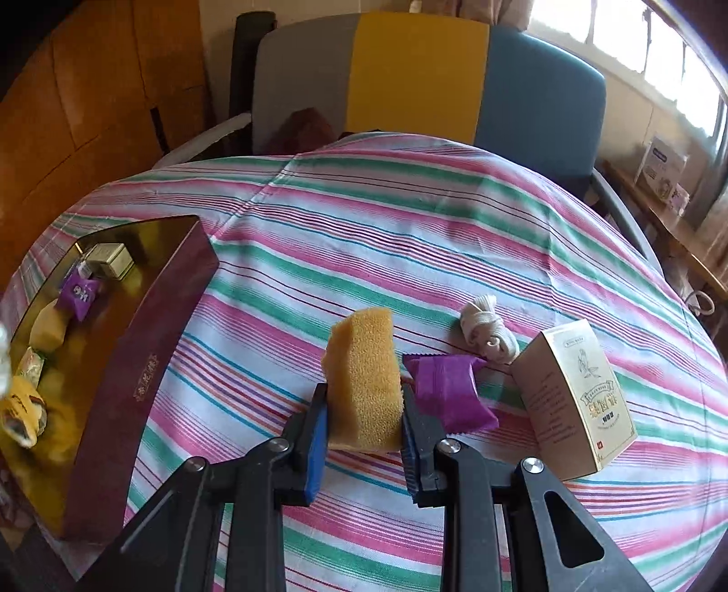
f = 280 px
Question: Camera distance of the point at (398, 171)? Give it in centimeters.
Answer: 29.6

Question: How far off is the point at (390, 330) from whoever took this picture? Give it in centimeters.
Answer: 11.3

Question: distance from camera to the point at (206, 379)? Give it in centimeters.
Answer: 17.2

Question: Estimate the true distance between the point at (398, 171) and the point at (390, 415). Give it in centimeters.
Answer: 28.9

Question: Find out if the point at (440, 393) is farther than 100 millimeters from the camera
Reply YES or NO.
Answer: YES

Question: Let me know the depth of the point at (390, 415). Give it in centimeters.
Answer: 9.9

